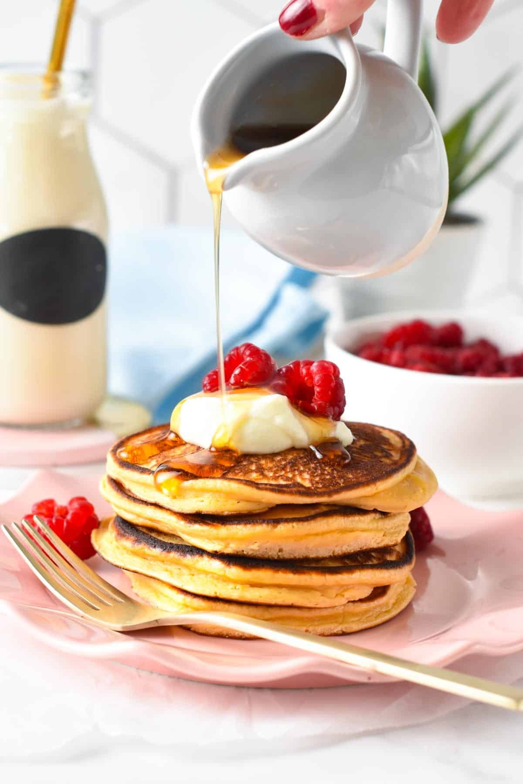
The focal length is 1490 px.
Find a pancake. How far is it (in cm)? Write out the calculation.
Pixel: (274, 474)
Opposite edges: (107, 472), (434, 477)
Size in the image = sqrt((434 - 107)**2 + (477 - 472)**2) = 327 px
Actual size ~ 8.9 cm
Distance = focal length * actual size / size in the image = 1490 * 8.9 / 327 = 40.6 cm
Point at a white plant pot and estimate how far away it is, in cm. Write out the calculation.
Pixel: (420, 278)
Opposite edges: (343, 315), (478, 246)
Size in the image = sqrt((478 - 343)**2 + (315 - 246)**2) = 152 px
Actual size ~ 7.4 cm
Distance = focal length * actual size / size in the image = 1490 * 7.4 / 152 = 72.5 cm
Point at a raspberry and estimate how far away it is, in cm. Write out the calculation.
Pixel: (69, 522)
Opposite edges: (36, 502), (94, 551)
Size in the image = sqrt((94 - 36)**2 + (551 - 502)**2) = 76 px
Actual size ~ 2.3 cm
Distance = focal length * actual size / size in the image = 1490 * 2.3 / 76 = 45.1 cm
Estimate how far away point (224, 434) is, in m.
0.414
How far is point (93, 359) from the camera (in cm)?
59.8
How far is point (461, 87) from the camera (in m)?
0.928
